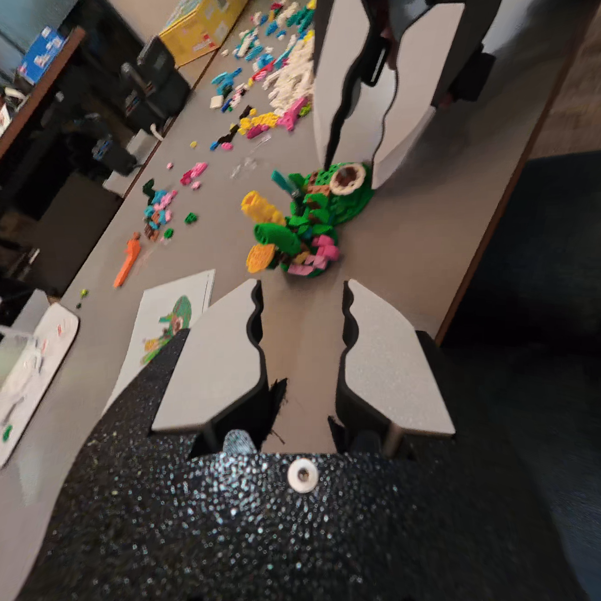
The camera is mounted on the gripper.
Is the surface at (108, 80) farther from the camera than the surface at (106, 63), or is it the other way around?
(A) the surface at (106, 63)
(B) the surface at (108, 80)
A
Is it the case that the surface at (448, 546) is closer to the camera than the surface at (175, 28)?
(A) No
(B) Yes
B
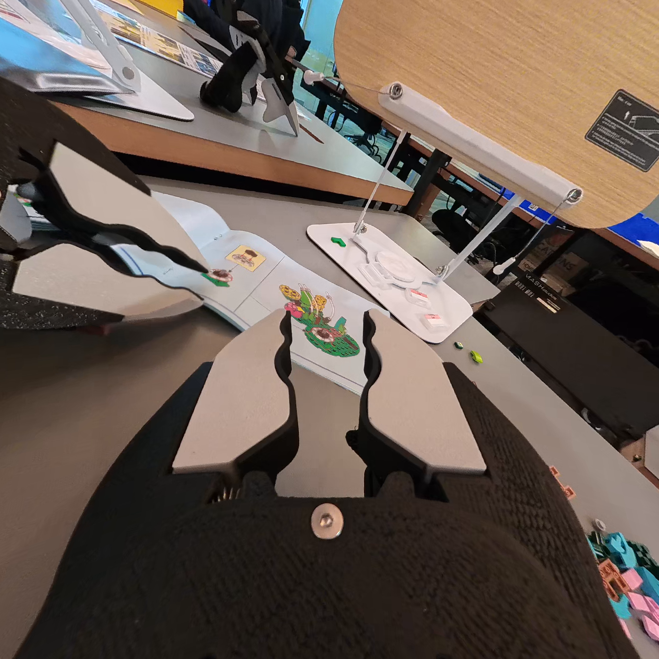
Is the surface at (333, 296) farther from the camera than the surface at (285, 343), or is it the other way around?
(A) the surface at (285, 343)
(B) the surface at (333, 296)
B
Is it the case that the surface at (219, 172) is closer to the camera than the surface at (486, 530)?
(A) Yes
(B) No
B
